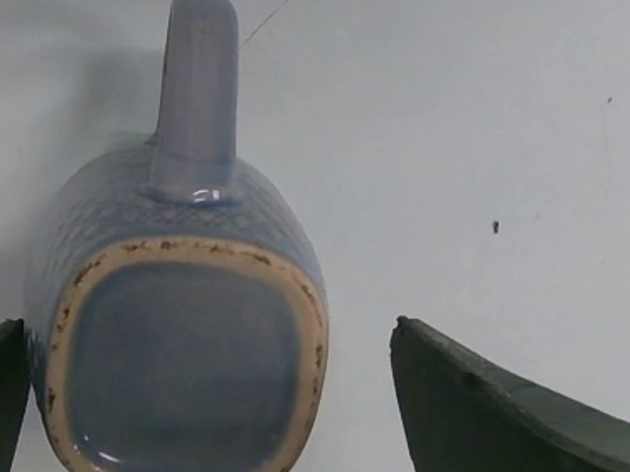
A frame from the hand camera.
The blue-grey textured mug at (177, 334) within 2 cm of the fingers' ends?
No.
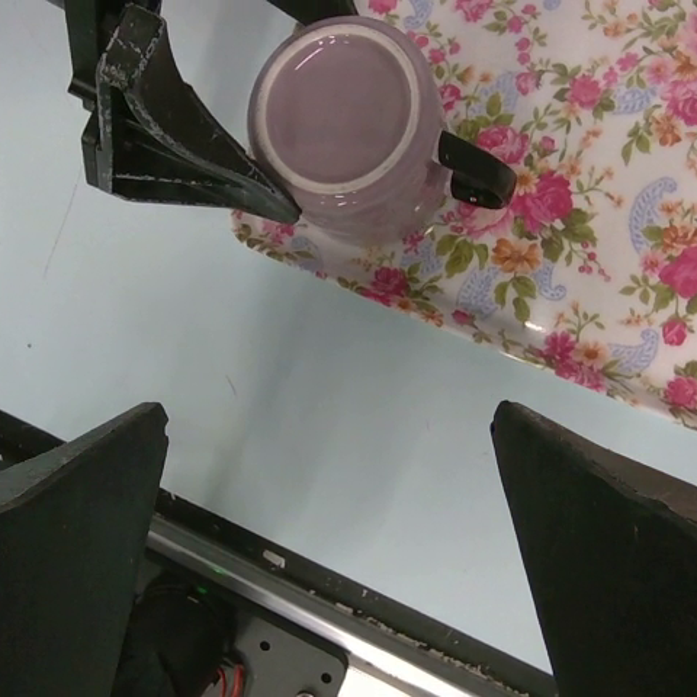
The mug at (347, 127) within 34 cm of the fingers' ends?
Yes.
